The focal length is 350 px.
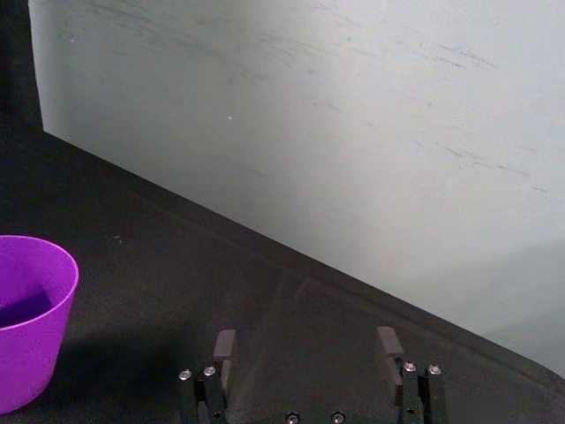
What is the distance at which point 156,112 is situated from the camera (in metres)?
0.753

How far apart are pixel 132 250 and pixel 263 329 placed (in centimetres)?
14.5

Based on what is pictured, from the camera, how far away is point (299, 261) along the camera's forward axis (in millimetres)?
393

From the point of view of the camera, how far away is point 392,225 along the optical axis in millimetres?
681

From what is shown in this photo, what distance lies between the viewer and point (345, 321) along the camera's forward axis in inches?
13.84

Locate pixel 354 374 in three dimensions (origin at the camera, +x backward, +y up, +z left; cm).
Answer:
(-31.3, -14.6, -6.6)

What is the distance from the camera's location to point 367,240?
2.330 ft

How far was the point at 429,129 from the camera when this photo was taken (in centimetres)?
59.4

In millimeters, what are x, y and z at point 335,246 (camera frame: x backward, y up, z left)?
(-739, -71, -113)

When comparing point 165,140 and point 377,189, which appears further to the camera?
point 165,140

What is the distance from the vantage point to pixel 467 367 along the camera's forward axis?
35.1 cm

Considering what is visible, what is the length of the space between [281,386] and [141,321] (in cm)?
12.6

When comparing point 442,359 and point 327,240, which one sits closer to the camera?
point 442,359

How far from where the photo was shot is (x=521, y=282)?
640 mm

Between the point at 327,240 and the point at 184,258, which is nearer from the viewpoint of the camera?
the point at 184,258

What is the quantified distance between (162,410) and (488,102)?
60.5 centimetres

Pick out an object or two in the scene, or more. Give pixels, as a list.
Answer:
- cup (27, 318)

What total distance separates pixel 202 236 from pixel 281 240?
0.406m
